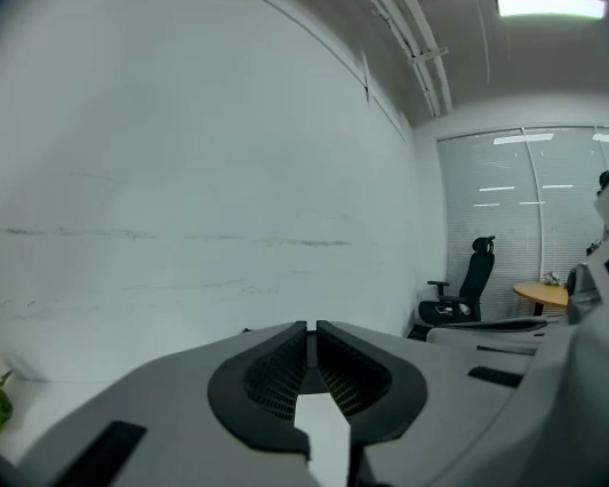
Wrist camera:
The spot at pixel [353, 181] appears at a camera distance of 73.2 cm.
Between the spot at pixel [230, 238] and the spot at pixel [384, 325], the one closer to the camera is the spot at pixel [230, 238].
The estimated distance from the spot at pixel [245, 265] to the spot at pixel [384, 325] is 109.5 cm.
